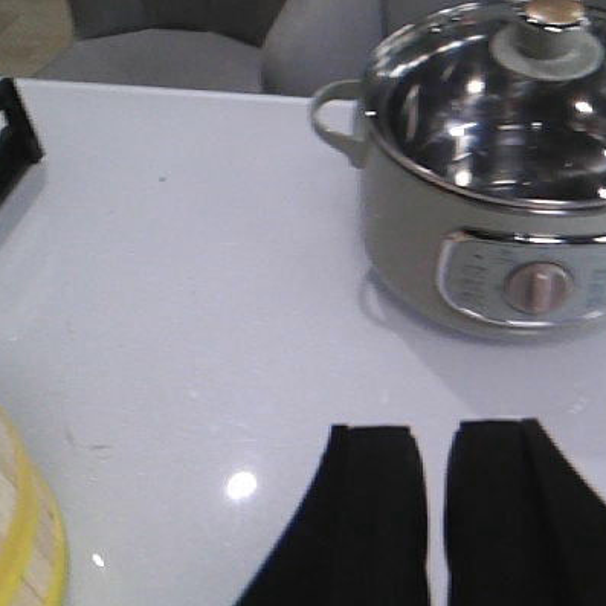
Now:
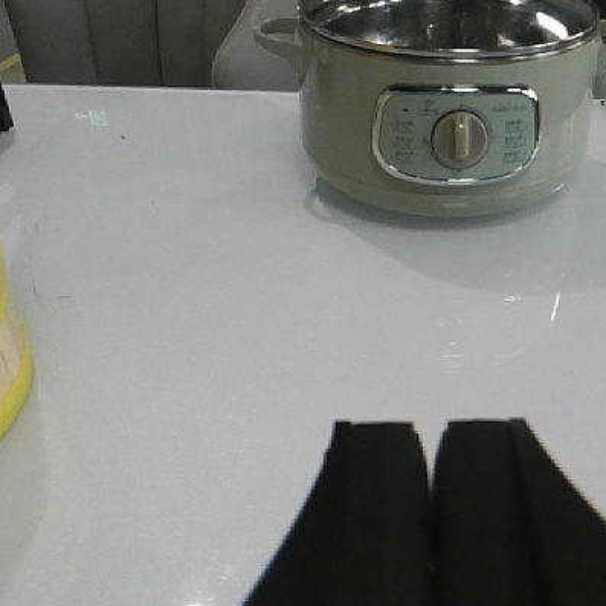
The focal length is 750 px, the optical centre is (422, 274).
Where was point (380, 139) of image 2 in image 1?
[446, 278]
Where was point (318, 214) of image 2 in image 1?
[372, 315]
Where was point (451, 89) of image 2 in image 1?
[532, 239]
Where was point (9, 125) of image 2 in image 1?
[41, 156]
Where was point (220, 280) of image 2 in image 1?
[265, 422]
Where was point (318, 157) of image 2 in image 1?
[374, 259]
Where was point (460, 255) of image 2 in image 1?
[528, 394]
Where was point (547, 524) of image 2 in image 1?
on the gripper
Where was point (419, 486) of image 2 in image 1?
on the gripper
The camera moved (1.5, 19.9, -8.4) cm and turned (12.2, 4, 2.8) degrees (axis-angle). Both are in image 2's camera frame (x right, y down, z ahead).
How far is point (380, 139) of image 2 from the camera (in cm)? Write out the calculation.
In image 1: (446, 278)
Lens distortion: small
Corrected for the turn = (446, 278) rotated by (-12.2, -4, -2.8) degrees = (398, 440)
Shift in y = 440 − 139 = 301 px
Pixels from centre = 440 − 274 = 166 px
Depth = (focal length × move down − pixels from centre × move ahead) ÷ shift = (750 × 19.9 − 166 × (-8.4)) ÷ 301 = (14925 − (-1394.4)) ÷ 301 = 16319.4 ÷ 301 = 54.2 cm
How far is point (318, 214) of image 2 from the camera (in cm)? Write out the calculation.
In image 1: (372, 315)
Lens distortion: small
Corrected for the turn = (372, 315) rotated by (-12.2, -4, -2.8) degrees = (322, 484)
Shift in y = 484 − 214 = 270 px
Pixels from centre = 484 − 274 = 210 px
Depth = (focal length × move down − pixels from centre × move ahead) ÷ shift = (750 × 19.9 − 210 × (-8.4)) ÷ 270 = (14925 − (-1764)) ÷ 270 = 16689 ÷ 270 = 61.8 cm
